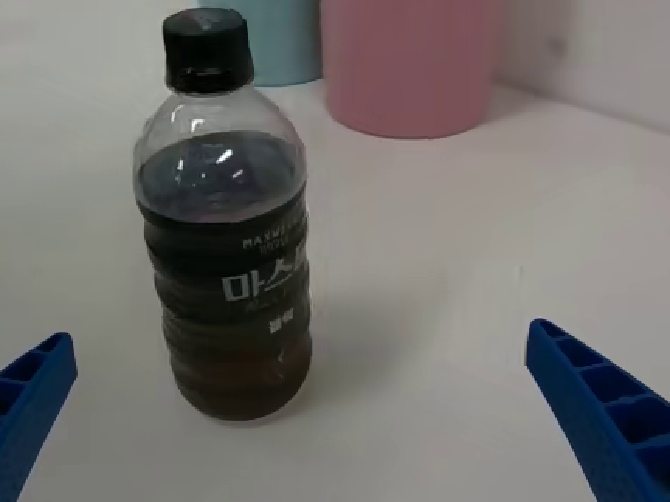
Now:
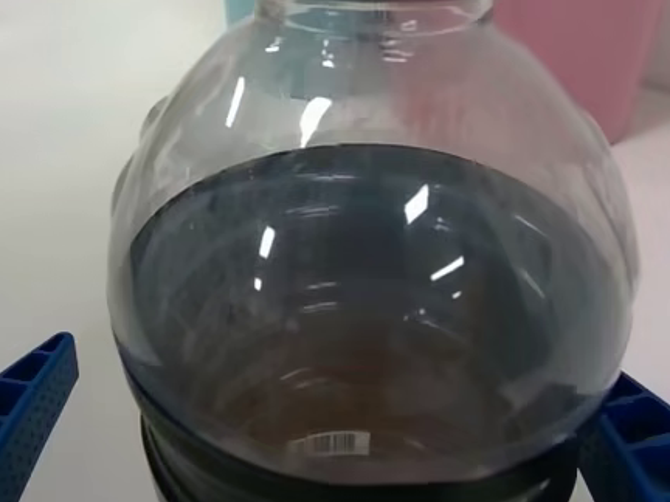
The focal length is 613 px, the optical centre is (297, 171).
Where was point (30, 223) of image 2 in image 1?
[73, 184]
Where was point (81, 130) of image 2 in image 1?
[101, 122]
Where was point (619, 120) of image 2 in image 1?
[475, 108]
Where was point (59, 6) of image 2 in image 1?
[75, 21]
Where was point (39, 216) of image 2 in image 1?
[79, 179]
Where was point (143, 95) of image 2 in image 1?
[145, 94]
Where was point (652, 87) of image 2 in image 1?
[519, 82]
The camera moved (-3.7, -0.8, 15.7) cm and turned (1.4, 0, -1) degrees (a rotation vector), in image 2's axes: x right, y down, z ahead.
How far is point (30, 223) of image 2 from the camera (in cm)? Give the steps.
In image 1: (73, 184)
Lens distortion: small
Without the rotation = (73, 184) rotated by (-1.4, 0, 1) degrees = (73, 195)
Parallax in x = 73 - 30 = 43 px
Pixels from centre = 73 - 297 = -224 px
Depth = (focal length * move right - pixels from centre * move ahead) / parallax = (613 * (-3.7) - (-224) * 15.7) / 43 = (-2268.1 - (-3516.8)) / 43 = 1248.7 / 43 = 29.0 cm
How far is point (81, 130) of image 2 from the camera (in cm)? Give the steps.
In image 1: (101, 122)
Lens distortion: small
Without the rotation = (101, 122) rotated by (-1.4, 0, 1) degrees = (102, 134)
Parallax in x = 102 - 81 = 21 px
Pixels from centre = 102 - 297 = -195 px
Depth = (focal length * move right - pixels from centre * move ahead) / parallax = (613 * (-3.7) - (-195) * 15.7) / 21 = (-2268.1 - (-3061.5)) / 21 = 793.4 / 21 = 37.8 cm
